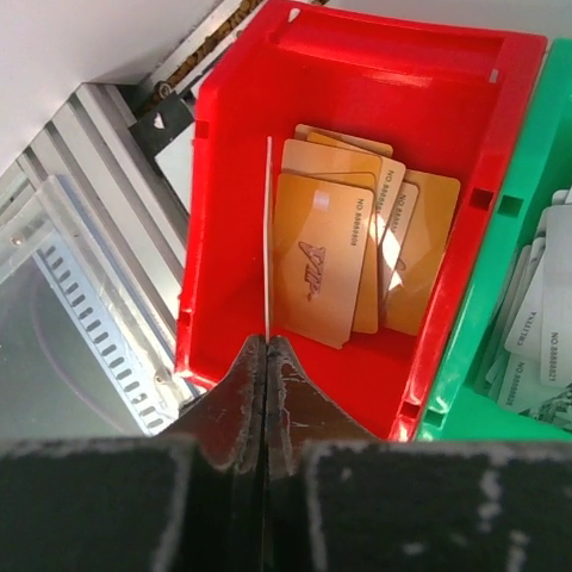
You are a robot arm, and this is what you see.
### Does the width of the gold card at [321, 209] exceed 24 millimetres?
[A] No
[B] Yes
B

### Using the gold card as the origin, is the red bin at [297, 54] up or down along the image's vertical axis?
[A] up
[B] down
A

